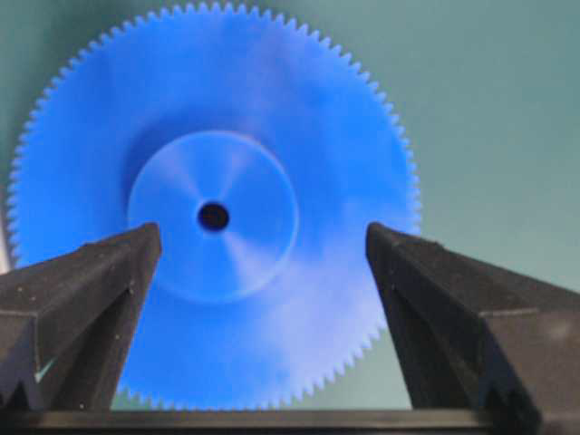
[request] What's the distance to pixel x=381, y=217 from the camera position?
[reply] 0.211 m
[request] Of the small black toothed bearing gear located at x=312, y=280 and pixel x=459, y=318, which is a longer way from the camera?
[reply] I can't see the small black toothed bearing gear here.
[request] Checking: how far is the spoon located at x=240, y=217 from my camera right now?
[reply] This photo doesn't show any spoon.
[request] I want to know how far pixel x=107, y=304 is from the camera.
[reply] 0.129 m
